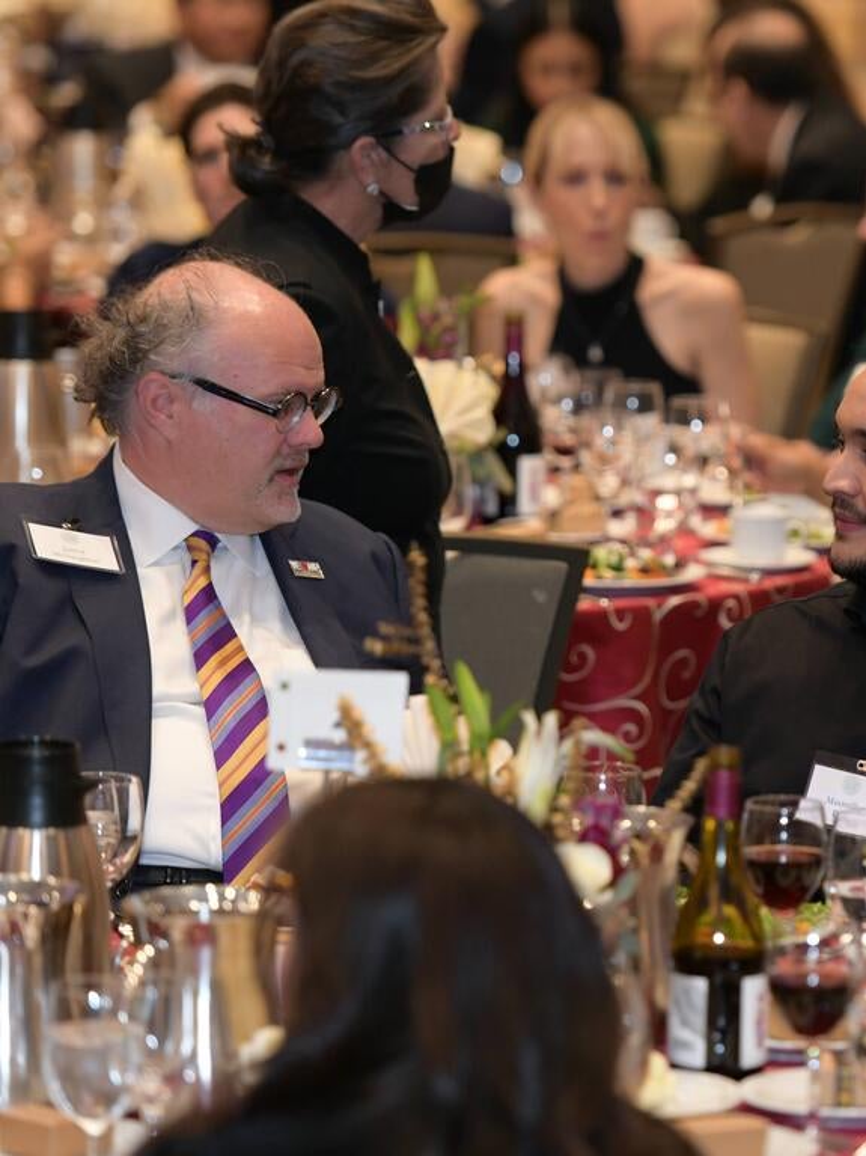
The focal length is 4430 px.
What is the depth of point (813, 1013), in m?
3.952
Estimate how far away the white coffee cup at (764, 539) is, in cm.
845.3
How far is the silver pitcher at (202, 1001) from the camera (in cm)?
360.7
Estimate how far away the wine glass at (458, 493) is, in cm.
873.5
